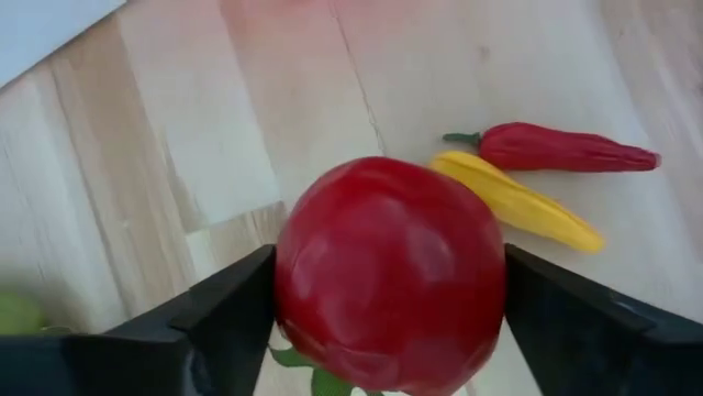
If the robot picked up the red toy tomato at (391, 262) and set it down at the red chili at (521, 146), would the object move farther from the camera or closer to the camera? Farther.
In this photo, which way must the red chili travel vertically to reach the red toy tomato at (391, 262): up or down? Down.
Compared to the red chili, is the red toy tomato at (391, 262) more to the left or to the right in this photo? Left.
